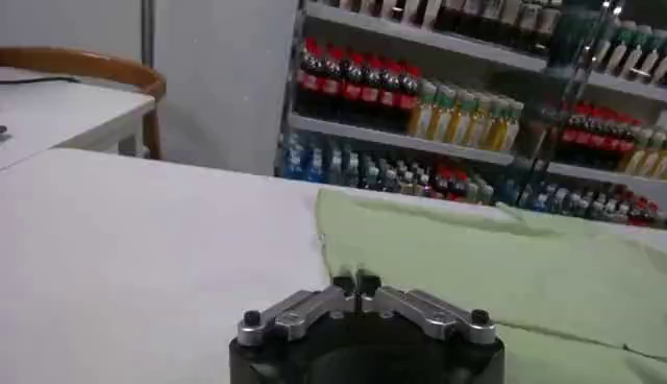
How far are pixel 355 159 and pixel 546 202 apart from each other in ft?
2.870

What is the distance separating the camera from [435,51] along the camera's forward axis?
150.8 cm

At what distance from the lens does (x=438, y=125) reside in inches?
50.40

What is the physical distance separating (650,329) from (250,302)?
402mm

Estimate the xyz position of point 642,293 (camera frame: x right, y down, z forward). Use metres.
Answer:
(0.375, 0.118, 0.416)

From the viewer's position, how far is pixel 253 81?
1.655m

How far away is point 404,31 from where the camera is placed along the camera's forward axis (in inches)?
44.30

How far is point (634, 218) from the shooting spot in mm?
1578

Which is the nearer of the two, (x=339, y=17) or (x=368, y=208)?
(x=368, y=208)

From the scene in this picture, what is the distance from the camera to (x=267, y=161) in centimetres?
183.3

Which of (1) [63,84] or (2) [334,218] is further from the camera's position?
(1) [63,84]

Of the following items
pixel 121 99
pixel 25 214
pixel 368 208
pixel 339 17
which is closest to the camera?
pixel 25 214

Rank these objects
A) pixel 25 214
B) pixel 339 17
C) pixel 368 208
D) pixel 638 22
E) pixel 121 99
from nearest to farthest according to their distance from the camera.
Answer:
pixel 25 214 < pixel 368 208 < pixel 121 99 < pixel 339 17 < pixel 638 22

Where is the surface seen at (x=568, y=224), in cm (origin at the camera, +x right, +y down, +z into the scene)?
(40.1, 4.9, 58.5)

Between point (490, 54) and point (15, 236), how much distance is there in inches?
52.63

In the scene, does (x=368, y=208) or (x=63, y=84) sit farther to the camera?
(x=63, y=84)

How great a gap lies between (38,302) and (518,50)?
147.2cm

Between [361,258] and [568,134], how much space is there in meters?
1.399

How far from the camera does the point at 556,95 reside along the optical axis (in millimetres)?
1207

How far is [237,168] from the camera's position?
184.8 centimetres

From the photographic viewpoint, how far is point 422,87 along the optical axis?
1.254 meters

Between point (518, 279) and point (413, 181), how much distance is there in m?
0.985

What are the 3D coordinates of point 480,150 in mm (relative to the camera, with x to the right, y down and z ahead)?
(563, -175, 1321)
